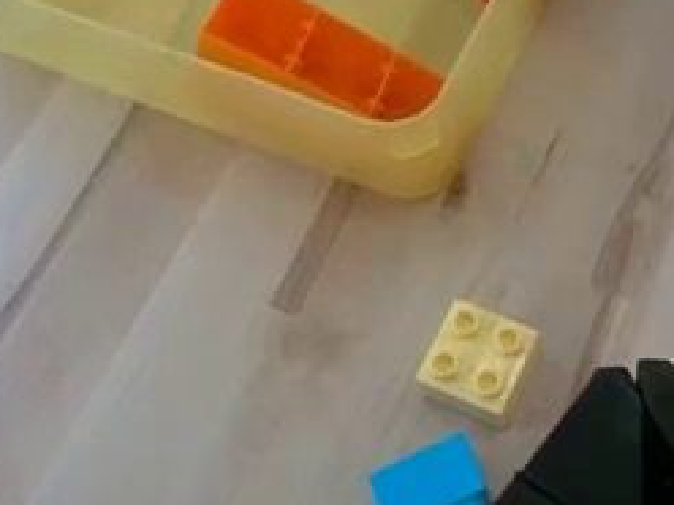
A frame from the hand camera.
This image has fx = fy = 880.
nearer the camera, pixel (392, 161) or pixel (55, 74): Pixel (392, 161).
distance camera to pixel (55, 357): 35.3 cm.
pixel (585, 359) depth (from camera): 30.3 cm.
pixel (593, 80) depth estimate: 35.1 cm.
distance from camera to pixel (335, 63): 32.8 cm.
